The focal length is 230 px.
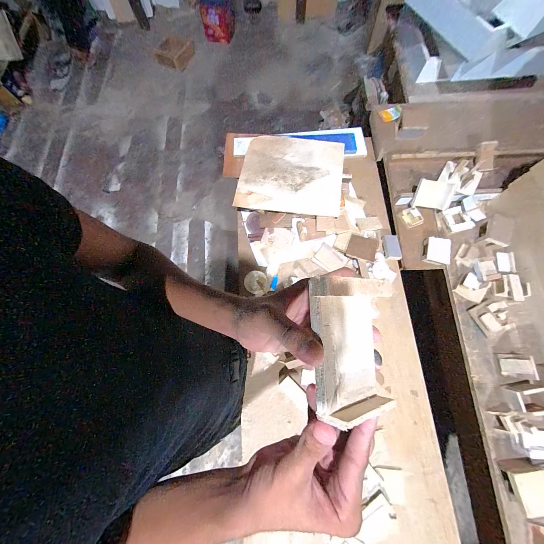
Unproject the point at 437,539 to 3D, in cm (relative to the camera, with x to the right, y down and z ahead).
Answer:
(39.4, 63.8, 55.5)

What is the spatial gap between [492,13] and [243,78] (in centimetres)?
174.8

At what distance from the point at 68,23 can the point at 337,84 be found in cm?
198.7

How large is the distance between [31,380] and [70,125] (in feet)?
7.35

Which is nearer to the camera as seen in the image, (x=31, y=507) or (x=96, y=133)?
(x=31, y=507)

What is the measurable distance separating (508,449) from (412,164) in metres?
0.85

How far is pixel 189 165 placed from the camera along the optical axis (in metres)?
1.77

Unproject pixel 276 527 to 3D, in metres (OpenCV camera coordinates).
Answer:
(0.004, 0.204, 0.186)

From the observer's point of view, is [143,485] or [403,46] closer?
[143,485]

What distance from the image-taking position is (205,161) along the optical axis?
1.78m

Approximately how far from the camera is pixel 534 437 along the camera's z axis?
1.895ft

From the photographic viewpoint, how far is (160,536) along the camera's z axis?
0.24m

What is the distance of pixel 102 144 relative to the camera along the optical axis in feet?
5.62

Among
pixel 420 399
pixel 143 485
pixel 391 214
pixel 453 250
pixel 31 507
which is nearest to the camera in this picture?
pixel 31 507

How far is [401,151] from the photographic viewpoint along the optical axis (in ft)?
2.66

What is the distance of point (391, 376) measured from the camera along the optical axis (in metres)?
0.65

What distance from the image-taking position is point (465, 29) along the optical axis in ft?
2.48

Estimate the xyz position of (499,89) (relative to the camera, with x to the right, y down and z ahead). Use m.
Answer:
(0.836, -0.673, 0.857)

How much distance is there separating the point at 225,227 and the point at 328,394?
1586mm

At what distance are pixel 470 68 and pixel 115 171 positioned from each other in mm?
2047

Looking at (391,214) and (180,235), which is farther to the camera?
(180,235)

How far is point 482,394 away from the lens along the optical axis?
0.62 m

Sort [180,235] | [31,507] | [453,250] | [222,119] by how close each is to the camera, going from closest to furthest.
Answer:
[31,507] < [453,250] < [180,235] < [222,119]
